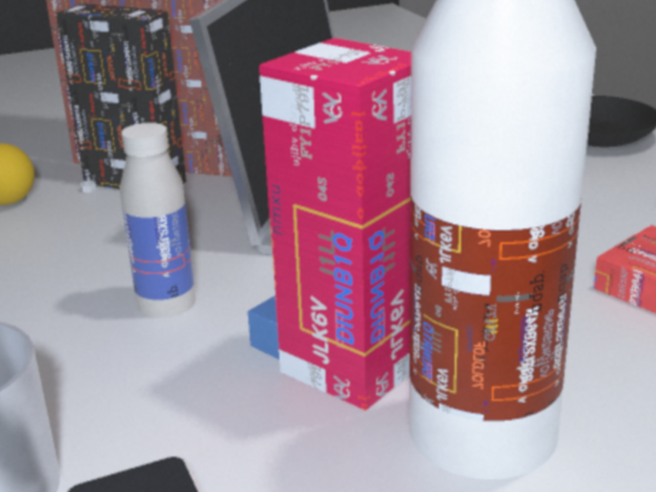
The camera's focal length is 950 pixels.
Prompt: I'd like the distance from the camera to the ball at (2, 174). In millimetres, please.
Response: 846 mm

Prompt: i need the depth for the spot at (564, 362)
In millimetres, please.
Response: 520 mm

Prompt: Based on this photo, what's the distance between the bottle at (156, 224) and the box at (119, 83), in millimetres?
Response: 240 mm

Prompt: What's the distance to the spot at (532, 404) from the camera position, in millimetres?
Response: 509 mm

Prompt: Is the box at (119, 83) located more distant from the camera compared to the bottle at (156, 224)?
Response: yes

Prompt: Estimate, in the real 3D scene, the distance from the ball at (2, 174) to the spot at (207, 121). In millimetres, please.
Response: 192 mm

